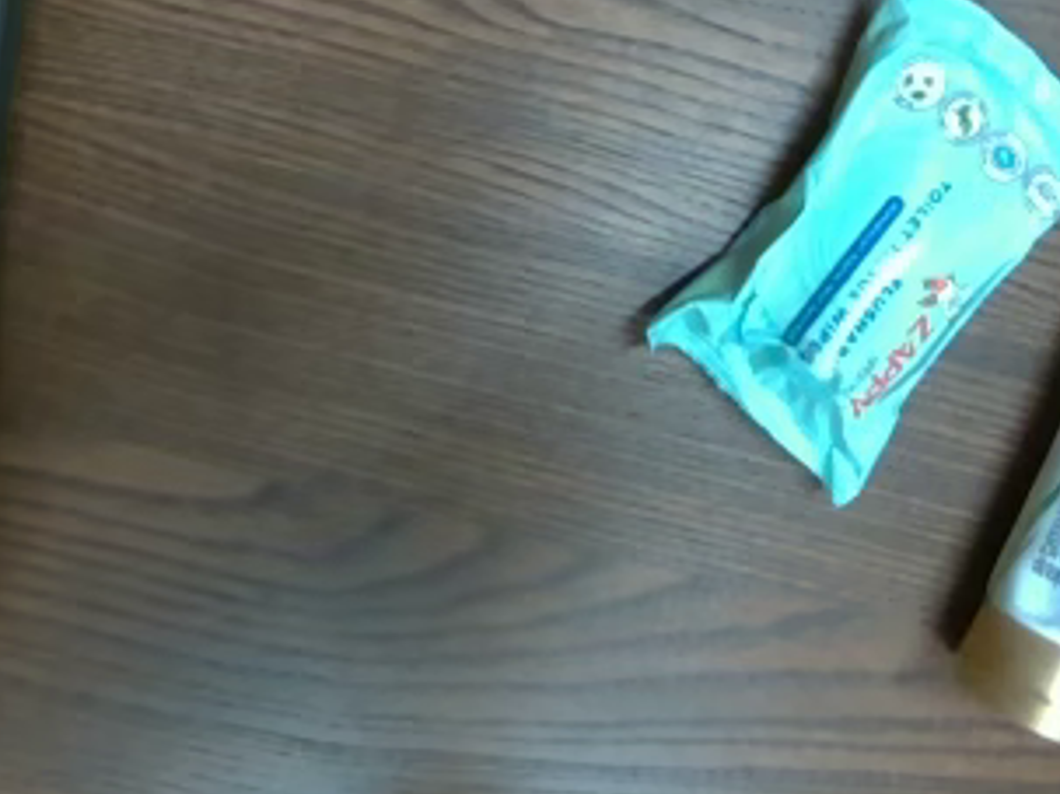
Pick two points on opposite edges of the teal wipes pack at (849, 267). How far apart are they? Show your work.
Physical size ≈ 12.3 cm
Edge pixels: (742, 403), (1024, 47)
Size in the image = sqrt((1024 - 742)^2 + (403 - 47)^2) = 454 px
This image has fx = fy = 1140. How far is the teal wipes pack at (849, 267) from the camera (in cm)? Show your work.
Depth = focal length * physical size / size in the image = 1140 * 12.3 / 454 = 30.9 cm
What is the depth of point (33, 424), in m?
0.347
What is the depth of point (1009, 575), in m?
0.323
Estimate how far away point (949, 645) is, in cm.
35.8
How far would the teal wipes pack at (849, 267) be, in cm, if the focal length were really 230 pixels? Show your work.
Depth = focal length * physical size / size in the image = 230 * 12.3 / 454 = 6.2 cm
